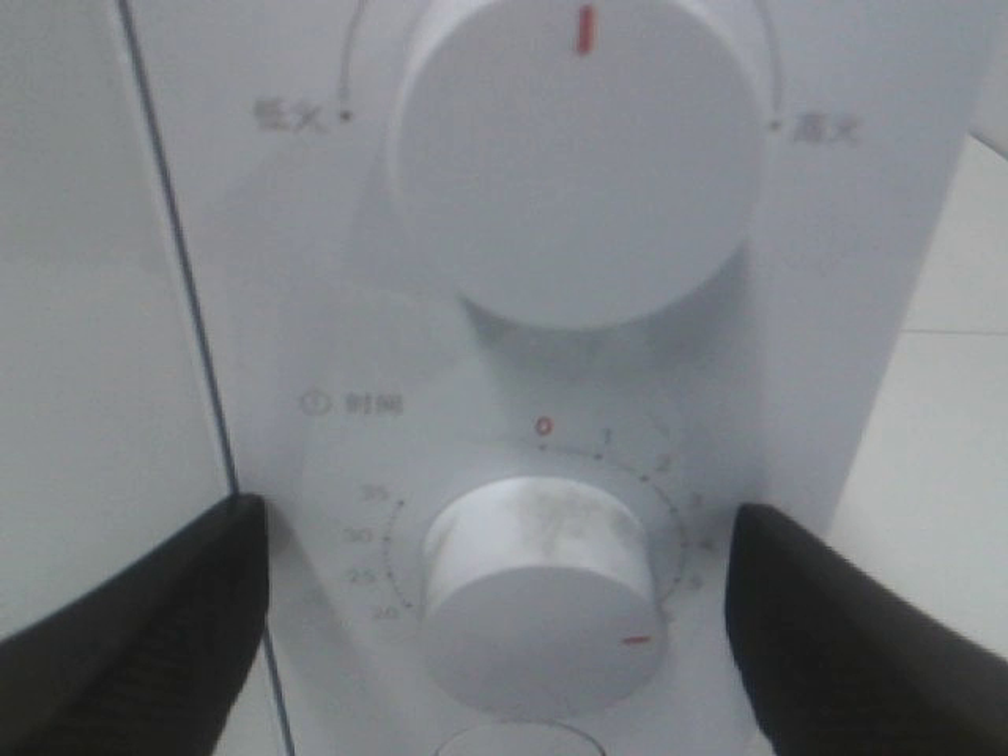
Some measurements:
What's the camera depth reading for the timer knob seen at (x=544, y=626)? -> I'd estimate 11.0 cm.
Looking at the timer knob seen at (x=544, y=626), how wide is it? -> It measures about 3.2 cm.
